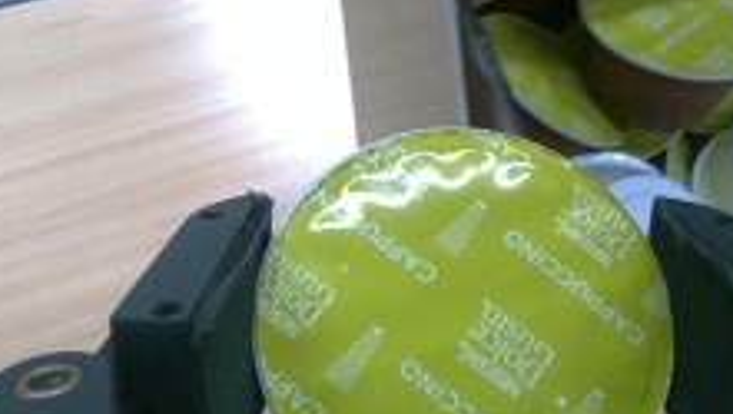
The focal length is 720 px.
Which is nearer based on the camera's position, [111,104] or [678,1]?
[678,1]

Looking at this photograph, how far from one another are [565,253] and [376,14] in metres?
0.155

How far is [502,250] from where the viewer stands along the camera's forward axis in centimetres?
8.2

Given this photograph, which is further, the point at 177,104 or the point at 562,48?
the point at 177,104

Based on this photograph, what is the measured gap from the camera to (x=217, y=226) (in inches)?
3.52

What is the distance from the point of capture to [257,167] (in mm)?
319

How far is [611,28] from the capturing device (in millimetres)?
182

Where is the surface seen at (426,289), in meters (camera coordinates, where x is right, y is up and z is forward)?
(0.007, -0.009, 0.080)

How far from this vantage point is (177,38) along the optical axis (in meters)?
0.406

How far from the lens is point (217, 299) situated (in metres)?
0.075

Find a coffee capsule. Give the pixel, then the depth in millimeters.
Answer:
[466,352], 78 millimeters

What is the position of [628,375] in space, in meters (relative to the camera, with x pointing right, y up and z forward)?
(0.030, -0.019, 0.080)

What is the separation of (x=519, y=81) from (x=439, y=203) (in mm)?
115

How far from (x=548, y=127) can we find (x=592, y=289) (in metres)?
0.109

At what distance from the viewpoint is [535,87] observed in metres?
0.192

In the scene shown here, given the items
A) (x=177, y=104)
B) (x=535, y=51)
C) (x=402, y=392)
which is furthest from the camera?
(x=177, y=104)

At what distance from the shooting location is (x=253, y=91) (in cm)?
36.2
